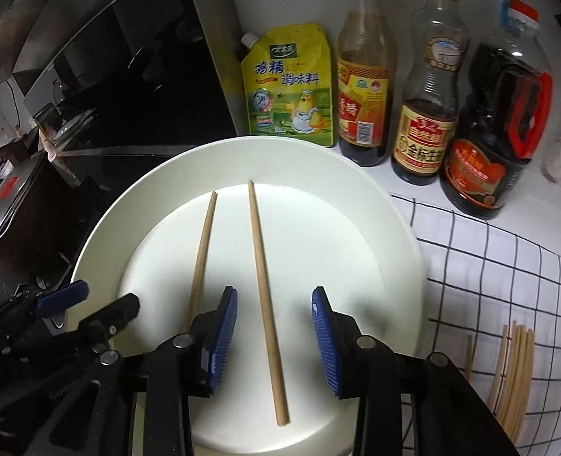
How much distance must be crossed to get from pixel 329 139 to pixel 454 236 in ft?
0.672

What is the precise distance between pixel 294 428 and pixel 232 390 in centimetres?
5.5

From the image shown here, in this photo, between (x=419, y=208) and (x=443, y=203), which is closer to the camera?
(x=419, y=208)

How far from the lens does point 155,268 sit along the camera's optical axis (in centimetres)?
22.9

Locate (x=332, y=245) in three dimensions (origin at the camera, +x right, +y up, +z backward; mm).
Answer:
(46, -16, -216)

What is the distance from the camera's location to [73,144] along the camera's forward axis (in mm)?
643

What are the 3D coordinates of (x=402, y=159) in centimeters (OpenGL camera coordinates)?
(14.4, 8.2, -26.2)

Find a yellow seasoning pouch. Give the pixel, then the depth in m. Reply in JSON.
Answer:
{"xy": [292, 88], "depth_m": 0.293}

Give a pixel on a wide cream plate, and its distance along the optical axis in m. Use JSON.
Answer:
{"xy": [401, 245], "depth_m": 0.155}

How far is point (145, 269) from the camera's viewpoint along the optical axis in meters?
0.230

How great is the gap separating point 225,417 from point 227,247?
0.151 meters

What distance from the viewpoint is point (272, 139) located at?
0.227m

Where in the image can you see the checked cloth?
[494, 266]

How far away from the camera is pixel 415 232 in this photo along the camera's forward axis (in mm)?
224

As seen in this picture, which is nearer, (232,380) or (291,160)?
(232,380)

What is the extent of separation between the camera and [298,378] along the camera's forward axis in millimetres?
155

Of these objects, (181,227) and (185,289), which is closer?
(185,289)

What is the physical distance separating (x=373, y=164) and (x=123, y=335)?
34.9cm

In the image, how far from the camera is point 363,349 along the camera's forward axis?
7.3cm

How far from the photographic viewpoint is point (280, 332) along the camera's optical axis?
0.583 feet
